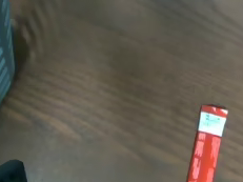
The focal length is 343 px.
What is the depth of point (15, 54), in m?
0.405
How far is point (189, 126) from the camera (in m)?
0.425
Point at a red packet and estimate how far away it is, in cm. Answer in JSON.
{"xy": [202, 174], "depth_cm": 40.3}
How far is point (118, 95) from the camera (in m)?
0.418
